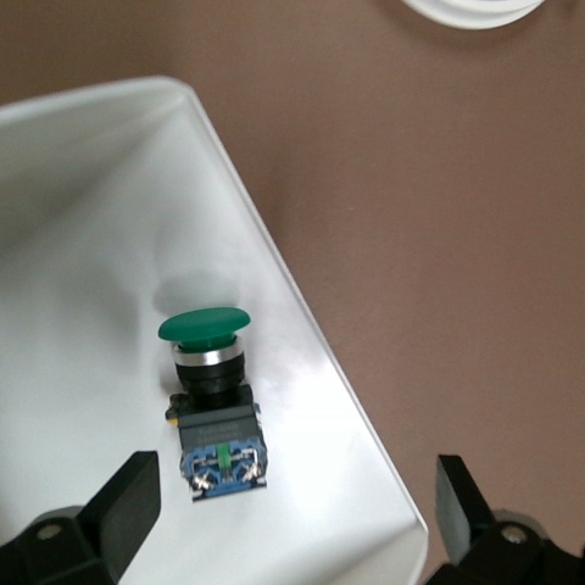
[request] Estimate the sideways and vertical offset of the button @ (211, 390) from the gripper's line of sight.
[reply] left 47 millimeters; up 6 millimeters
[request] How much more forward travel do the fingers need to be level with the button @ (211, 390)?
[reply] about 64 millimeters
